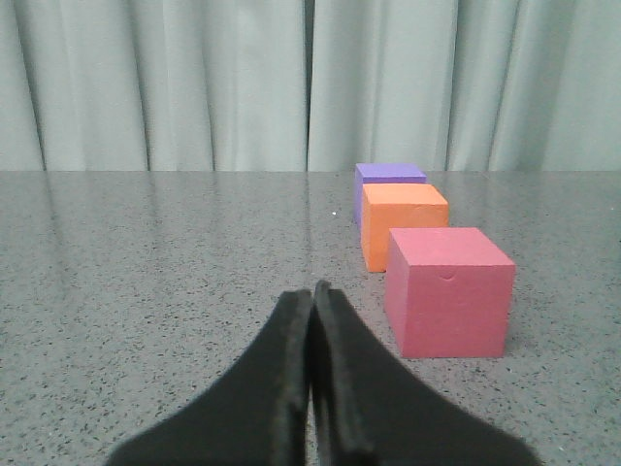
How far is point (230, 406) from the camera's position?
6.9 cm

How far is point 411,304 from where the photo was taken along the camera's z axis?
0.271 metres

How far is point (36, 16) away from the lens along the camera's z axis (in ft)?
2.165

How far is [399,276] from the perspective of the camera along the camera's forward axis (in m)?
0.290

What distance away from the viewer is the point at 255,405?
0.069m

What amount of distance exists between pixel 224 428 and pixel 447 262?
22.1 centimetres

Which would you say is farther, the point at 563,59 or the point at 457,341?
the point at 563,59

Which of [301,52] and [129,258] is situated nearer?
[129,258]

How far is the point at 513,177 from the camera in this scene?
0.688m

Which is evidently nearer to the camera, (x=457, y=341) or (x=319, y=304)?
(x=319, y=304)

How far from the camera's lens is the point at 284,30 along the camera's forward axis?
0.667 meters

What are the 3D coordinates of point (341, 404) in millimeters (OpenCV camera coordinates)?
(5, 29, 73)

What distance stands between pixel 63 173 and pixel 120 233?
1.008ft

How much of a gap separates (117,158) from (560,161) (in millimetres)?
676

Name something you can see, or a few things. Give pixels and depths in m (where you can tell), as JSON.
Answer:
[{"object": "pink-red cube", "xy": [447, 288], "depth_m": 0.267}, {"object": "purple cube", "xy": [389, 175], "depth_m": 0.458}, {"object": "orange cube", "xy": [403, 221]}]

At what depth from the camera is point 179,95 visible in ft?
2.257

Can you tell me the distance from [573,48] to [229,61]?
1.620 ft

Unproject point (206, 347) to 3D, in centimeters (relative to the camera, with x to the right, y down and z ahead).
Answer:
(-6.5, 8.3, 29.3)
